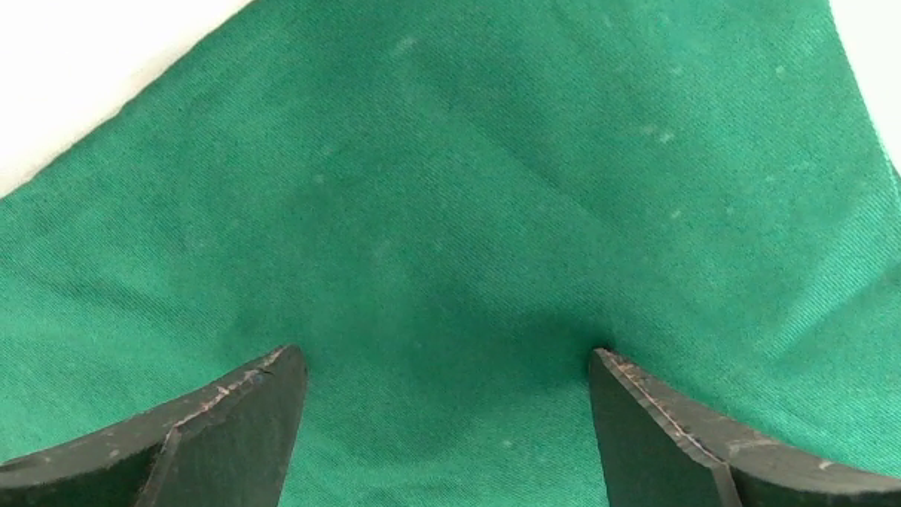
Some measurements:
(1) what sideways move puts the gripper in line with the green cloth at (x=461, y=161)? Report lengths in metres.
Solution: 0.004 m right
